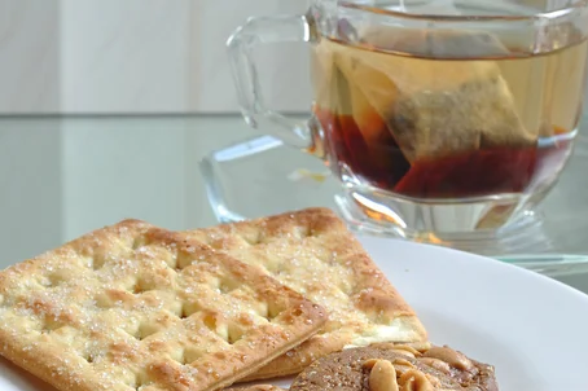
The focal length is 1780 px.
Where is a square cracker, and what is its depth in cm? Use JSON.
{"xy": [320, 281], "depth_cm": 44.6}
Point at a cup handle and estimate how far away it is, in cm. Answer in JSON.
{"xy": [251, 75], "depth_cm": 53.1}
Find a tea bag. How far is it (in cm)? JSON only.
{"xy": [431, 92], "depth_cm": 48.4}
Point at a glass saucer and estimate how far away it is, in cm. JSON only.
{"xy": [542, 240], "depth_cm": 51.9}
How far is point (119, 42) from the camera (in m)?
0.718
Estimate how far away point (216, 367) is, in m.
0.402
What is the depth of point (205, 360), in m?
0.404
